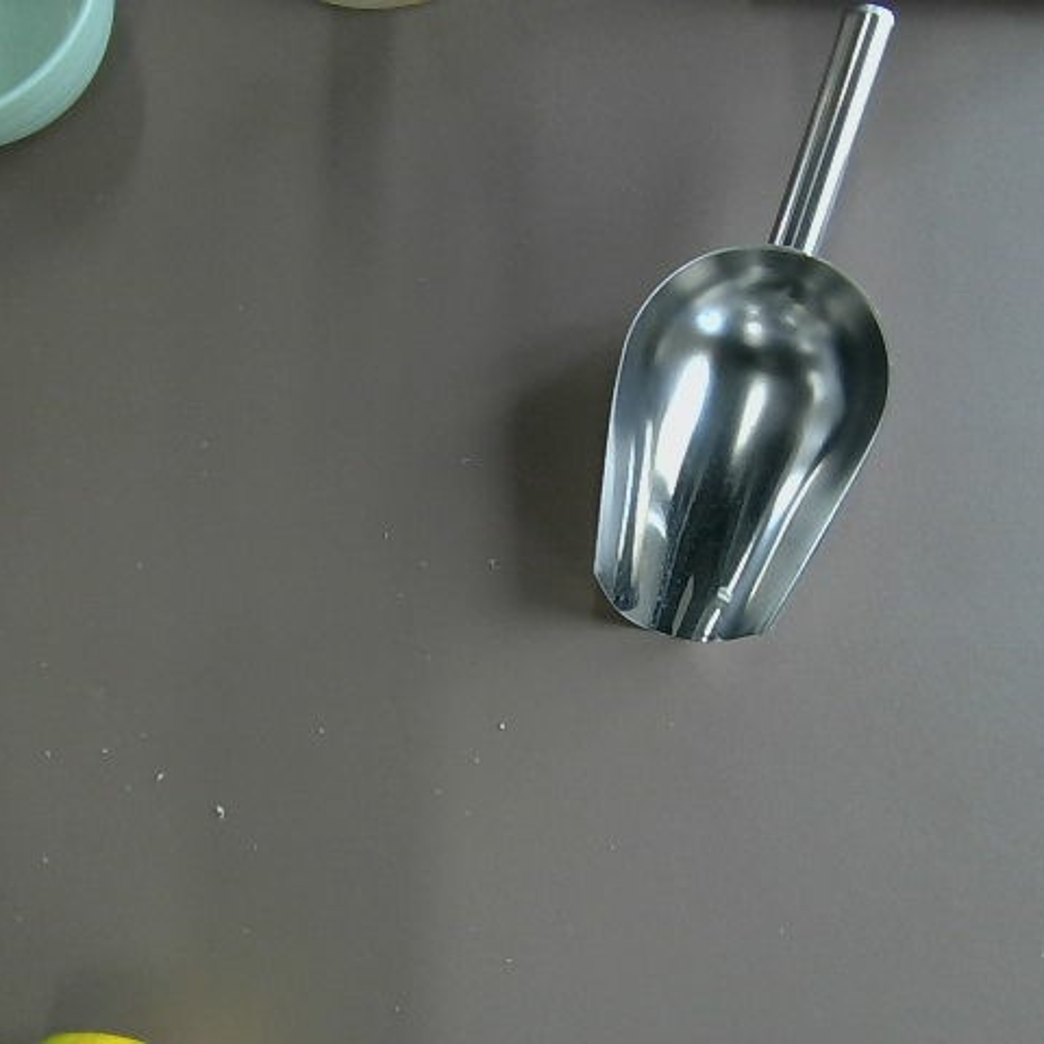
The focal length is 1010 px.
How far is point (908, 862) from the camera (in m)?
0.38
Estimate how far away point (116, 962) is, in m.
0.38
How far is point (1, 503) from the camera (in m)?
0.40
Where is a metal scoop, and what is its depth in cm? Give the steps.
Position in the image: (751, 381)
Opposite edges: (675, 273), (885, 378)
Apparent size = sqrt((885 - 675)**2 + (378 - 273)**2) = 235 px
Actual size ~ 8.4 cm
Depth = focal length * actual size / apparent size = 1010 * 8.4 / 235 = 36.1 cm
